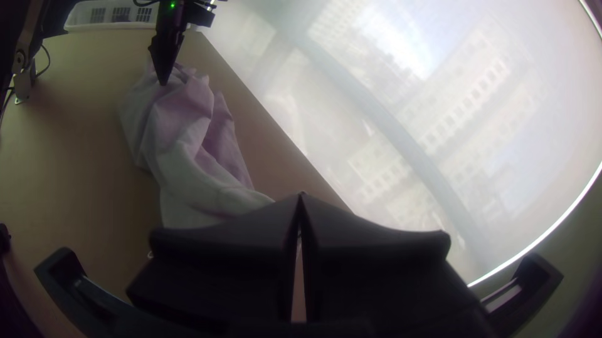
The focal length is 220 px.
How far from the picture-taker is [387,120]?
636mm

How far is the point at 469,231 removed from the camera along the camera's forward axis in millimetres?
523

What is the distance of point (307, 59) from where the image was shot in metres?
0.741

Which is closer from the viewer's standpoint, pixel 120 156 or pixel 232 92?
pixel 120 156

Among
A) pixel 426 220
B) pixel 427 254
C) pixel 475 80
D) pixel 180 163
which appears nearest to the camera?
pixel 427 254

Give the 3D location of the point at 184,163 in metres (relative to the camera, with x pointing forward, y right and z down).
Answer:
(0.237, -0.144, 0.024)

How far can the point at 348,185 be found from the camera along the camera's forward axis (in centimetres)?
74.9

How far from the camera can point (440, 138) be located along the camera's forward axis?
55.2cm

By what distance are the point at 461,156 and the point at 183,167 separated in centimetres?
69.1

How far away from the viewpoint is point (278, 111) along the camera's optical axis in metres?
0.856

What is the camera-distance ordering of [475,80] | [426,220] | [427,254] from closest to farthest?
[427,254], [475,80], [426,220]

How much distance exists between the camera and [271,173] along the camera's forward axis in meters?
0.477

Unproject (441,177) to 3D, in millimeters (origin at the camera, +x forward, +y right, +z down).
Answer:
(568, 437, 106)

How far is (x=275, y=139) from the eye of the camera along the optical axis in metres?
0.566

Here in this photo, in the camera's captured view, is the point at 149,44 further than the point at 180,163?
Yes

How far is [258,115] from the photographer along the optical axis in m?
0.595

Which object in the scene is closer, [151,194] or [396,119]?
[151,194]

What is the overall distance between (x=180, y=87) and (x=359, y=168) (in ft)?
1.949

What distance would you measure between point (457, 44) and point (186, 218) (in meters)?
0.749

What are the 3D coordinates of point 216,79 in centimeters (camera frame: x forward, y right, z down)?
(59.0, -25.6, -19.1)

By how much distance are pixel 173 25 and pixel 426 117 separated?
66.4 cm

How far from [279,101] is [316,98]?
16.3 centimetres

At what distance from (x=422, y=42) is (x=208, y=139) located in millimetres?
635
